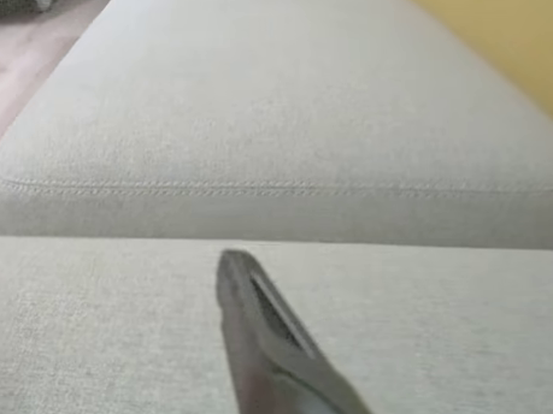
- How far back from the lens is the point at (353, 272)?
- around 0.345 meters
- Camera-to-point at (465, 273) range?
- around 0.353 meters
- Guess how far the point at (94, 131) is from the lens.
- around 0.546 meters
